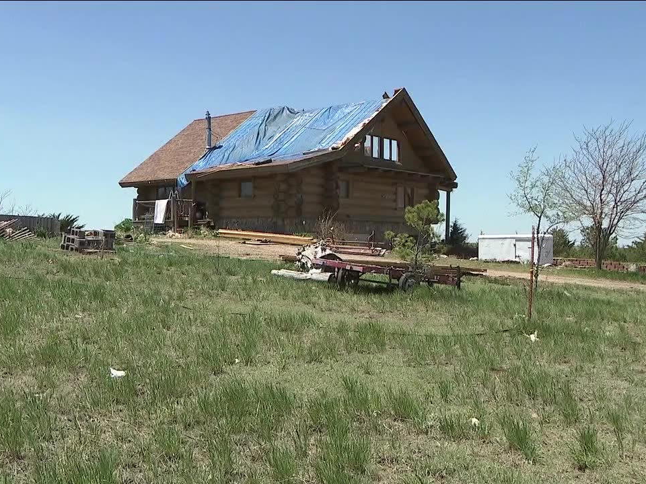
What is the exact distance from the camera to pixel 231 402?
5.19 m

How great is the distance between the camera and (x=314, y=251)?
42.6 feet

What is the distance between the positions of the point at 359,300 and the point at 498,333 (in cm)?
259

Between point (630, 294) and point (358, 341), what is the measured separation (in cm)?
1039

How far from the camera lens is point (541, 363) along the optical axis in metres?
7.38

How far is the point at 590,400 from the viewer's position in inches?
242

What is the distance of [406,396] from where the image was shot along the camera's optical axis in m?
5.52

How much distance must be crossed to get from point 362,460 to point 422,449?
61cm

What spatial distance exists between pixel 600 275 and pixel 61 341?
1973 centimetres

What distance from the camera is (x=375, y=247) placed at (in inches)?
1018

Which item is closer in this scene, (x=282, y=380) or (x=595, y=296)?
(x=282, y=380)

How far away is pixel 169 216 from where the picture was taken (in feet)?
99.1

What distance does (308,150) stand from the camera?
2670 centimetres

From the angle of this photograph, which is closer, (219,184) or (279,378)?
(279,378)

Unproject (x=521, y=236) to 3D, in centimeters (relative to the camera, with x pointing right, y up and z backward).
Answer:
(869, 22, -2856)

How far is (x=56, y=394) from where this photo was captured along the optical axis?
17.8ft

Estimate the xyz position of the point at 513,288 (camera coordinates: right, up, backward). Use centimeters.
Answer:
(422, -102, -1448)

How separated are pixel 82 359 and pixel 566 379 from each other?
4884mm

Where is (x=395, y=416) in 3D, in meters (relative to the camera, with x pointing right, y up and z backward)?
(0.59, -1.44, -5.29)

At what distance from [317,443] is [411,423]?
879mm

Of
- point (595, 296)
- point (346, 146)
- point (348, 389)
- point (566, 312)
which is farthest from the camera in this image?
point (346, 146)

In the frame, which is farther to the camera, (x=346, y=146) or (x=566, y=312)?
(x=346, y=146)

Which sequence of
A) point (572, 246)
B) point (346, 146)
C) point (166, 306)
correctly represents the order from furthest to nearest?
1. point (572, 246)
2. point (346, 146)
3. point (166, 306)
